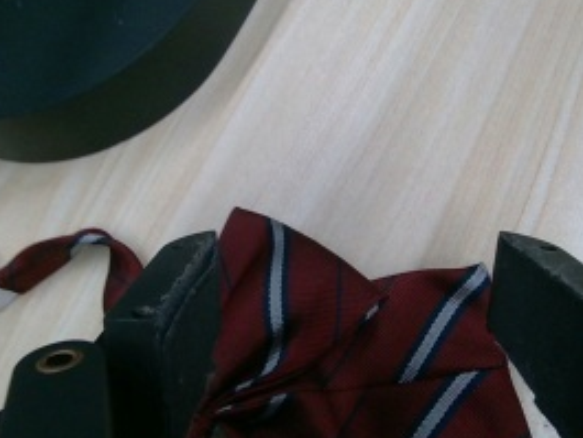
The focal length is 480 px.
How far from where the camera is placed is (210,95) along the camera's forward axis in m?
0.18

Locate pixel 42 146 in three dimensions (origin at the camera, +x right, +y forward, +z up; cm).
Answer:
(-8.7, 17.3, 2.5)

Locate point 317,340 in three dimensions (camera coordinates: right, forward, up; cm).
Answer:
(0.7, 12.9, -3.3)

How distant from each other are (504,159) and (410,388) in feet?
0.25

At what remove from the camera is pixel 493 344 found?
0.13 meters

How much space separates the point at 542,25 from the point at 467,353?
117 millimetres

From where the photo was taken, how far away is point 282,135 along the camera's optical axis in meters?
0.17

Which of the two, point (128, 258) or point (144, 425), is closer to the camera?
point (144, 425)

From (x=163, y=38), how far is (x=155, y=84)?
0.055ft

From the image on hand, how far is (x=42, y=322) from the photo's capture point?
0.534 feet

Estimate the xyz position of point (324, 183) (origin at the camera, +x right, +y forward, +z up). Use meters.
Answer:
(0.011, 0.159, 0.012)

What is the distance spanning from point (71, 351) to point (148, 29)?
159mm

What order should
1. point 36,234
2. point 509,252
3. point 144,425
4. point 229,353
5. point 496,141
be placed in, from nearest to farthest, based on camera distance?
point 144,425 → point 509,252 → point 229,353 → point 496,141 → point 36,234

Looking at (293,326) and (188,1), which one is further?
(188,1)

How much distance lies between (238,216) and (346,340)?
0.171ft

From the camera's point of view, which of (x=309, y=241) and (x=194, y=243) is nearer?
(x=194, y=243)

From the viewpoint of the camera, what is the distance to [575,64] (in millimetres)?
156

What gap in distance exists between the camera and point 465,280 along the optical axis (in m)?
0.13

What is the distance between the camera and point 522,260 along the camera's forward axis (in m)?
0.09

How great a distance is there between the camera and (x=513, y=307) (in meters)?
0.09

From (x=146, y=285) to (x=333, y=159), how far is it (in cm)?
9.6

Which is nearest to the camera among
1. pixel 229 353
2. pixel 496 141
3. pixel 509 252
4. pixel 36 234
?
pixel 509 252

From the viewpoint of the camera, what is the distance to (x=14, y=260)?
156 millimetres
